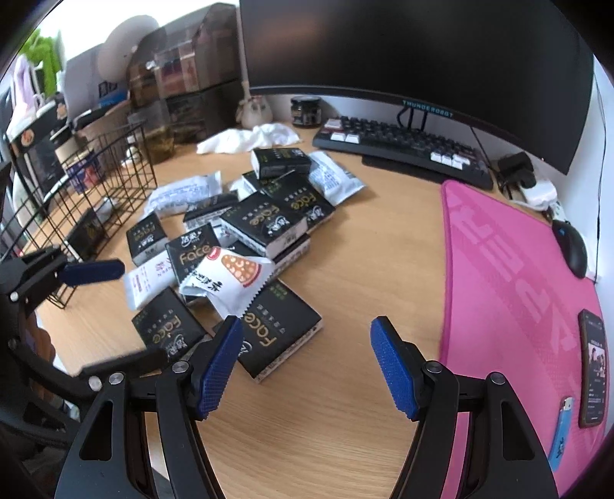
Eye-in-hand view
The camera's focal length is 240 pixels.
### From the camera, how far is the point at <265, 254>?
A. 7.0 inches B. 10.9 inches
A

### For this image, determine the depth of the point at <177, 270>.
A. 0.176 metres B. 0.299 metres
A

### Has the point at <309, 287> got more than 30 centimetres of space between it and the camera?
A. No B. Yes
A

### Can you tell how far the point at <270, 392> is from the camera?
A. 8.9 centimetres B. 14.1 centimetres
B

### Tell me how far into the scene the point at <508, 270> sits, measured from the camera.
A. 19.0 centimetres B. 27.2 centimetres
A

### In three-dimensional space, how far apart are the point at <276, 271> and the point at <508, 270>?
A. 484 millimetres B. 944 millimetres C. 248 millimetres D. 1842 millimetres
C

